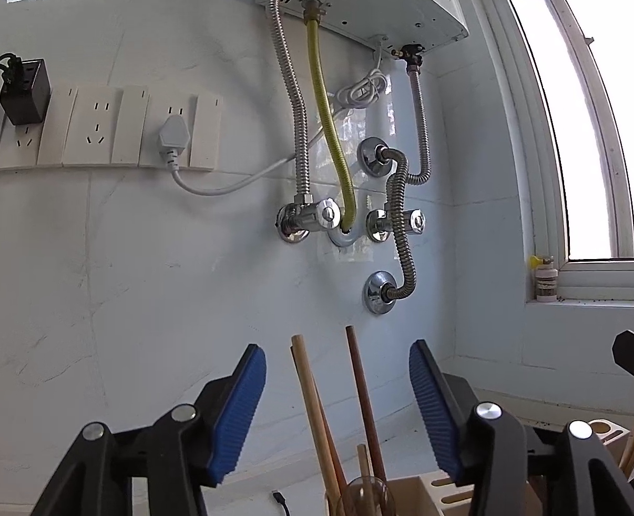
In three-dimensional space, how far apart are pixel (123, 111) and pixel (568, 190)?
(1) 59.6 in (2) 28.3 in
2
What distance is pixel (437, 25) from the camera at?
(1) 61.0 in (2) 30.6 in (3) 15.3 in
3
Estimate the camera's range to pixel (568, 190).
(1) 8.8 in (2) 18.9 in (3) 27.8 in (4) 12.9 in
2
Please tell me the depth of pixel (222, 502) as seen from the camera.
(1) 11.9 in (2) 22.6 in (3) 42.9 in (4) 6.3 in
1
